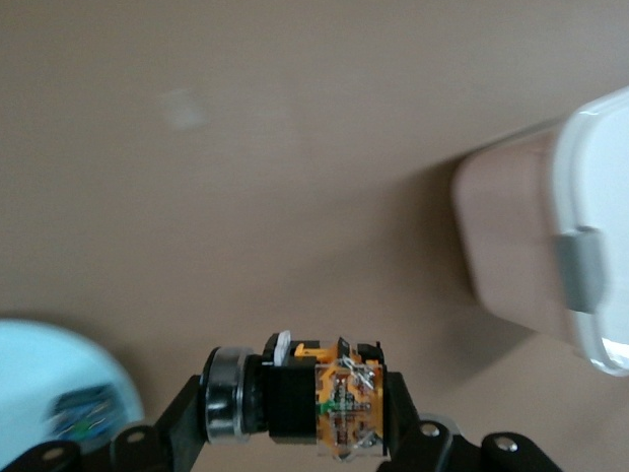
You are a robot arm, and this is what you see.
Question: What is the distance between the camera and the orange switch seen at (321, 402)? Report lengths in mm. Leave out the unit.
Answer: 136

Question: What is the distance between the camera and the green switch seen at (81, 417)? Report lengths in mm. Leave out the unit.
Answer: 267

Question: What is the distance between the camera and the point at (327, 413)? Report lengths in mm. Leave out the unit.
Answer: 135

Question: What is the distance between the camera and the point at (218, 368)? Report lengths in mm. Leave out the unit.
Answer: 142

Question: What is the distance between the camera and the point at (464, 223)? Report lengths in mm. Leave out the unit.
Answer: 426

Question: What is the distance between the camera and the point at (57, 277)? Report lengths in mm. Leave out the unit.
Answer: 282

